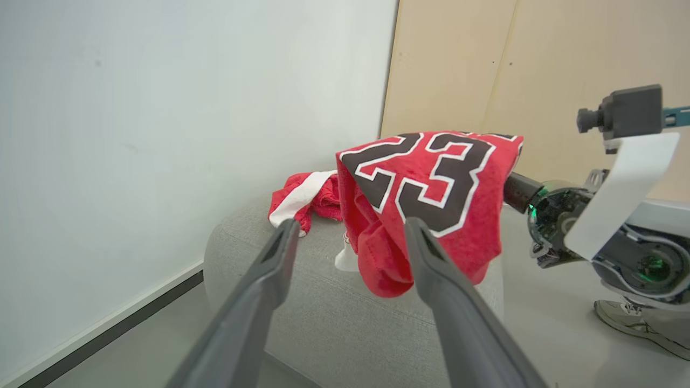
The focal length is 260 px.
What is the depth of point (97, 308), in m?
0.556
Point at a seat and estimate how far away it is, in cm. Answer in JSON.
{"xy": [323, 302], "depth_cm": 41.0}
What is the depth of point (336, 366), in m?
0.421
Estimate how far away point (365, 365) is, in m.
0.391
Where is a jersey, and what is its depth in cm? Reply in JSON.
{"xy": [430, 182], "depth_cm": 17.0}
